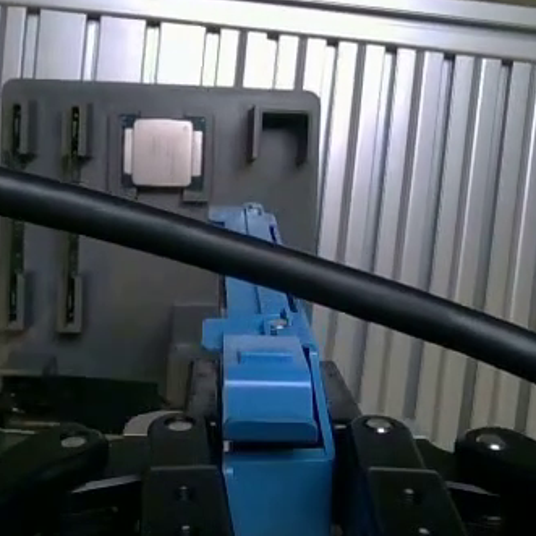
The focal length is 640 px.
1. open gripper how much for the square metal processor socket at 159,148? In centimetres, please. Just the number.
4.8
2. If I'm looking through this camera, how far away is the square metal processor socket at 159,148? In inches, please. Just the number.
15.8
